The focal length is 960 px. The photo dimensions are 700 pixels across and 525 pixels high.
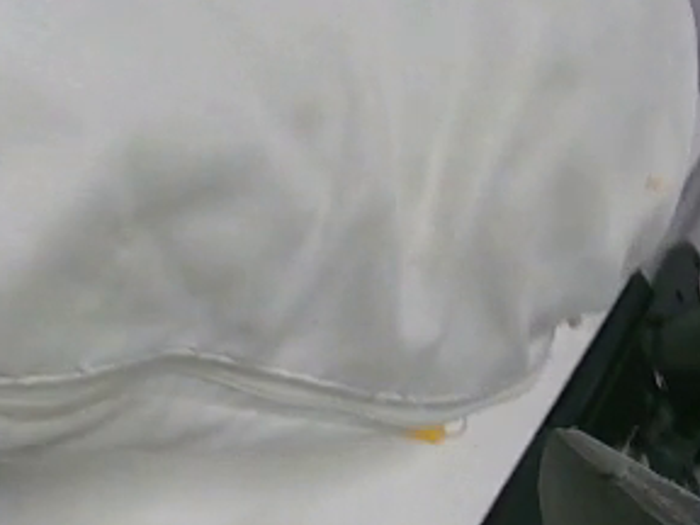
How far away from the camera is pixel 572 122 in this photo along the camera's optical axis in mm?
242

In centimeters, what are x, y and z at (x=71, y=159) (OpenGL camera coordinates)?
(-4.6, 1.7, -15.7)

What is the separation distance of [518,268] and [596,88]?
49mm

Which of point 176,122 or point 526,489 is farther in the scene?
point 526,489

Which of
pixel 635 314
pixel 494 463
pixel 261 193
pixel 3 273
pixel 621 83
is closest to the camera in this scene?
pixel 3 273

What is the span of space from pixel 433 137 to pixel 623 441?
29.8 cm

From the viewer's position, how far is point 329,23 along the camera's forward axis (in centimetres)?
19.2

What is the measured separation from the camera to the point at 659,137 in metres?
0.27

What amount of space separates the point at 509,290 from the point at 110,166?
5.09 inches

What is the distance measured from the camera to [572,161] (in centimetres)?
24.7

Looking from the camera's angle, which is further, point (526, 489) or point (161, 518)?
point (526, 489)

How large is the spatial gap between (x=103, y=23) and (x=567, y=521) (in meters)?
0.11

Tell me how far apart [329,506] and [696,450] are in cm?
25.2

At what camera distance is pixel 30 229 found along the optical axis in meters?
0.15

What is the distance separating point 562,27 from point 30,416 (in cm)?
14.9

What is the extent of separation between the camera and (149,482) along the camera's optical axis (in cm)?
29.0

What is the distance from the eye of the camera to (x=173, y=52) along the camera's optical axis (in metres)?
0.17

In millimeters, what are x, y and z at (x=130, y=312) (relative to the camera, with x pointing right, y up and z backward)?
(-43, -10, -185)

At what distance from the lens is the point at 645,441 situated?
18.85 inches

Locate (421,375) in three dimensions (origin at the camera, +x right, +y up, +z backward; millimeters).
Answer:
(19, -31, -258)

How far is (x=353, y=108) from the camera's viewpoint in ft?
0.66

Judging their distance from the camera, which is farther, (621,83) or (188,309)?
(621,83)

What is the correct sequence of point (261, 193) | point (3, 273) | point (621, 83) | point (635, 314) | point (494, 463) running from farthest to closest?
point (635, 314), point (494, 463), point (621, 83), point (261, 193), point (3, 273)
